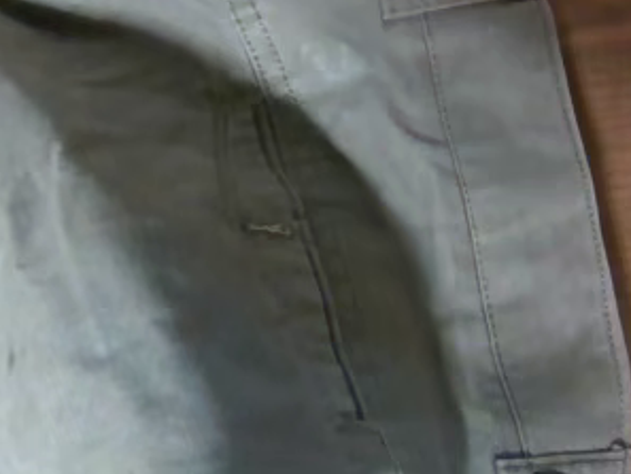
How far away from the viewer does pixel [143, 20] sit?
27.0 centimeters.

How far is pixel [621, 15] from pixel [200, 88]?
14.5 centimeters.

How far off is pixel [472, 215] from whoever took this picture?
24.2 centimeters.

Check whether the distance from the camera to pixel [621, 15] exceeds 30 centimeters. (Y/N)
N.

